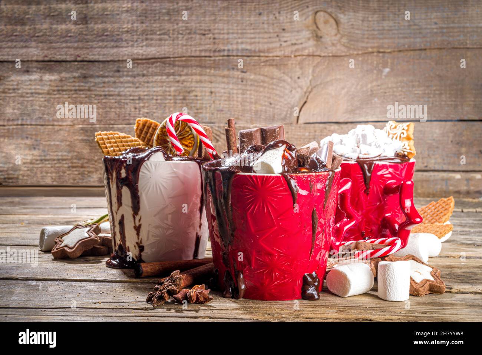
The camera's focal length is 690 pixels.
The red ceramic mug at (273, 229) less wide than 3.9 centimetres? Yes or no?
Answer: No
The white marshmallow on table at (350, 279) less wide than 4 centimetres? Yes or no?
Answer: Yes
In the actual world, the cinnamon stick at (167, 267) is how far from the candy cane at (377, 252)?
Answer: 15.7 centimetres
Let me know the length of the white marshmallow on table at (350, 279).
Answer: 3.2 centimetres
